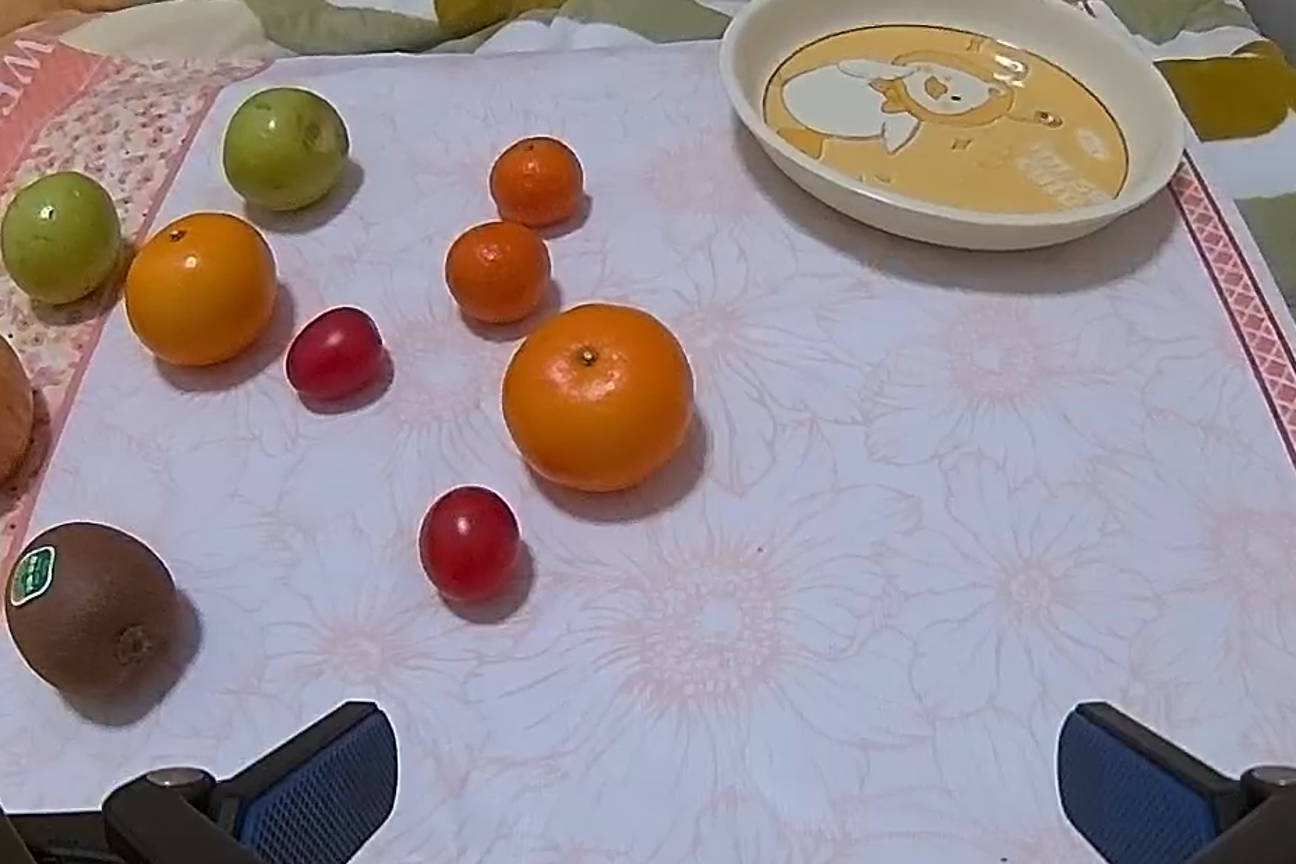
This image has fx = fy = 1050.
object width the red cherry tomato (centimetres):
3
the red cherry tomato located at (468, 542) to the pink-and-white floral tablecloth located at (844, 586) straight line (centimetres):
11
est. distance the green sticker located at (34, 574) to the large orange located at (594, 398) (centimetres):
18
